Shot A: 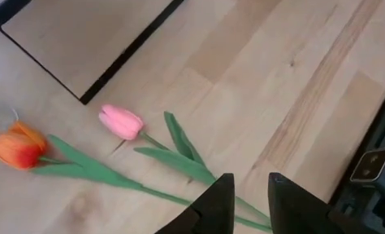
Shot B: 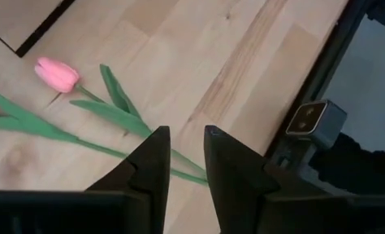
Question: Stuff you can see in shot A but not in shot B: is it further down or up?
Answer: up

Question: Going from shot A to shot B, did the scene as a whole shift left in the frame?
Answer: yes

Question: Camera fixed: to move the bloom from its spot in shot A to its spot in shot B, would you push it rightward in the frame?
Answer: no

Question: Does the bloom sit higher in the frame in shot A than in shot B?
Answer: no

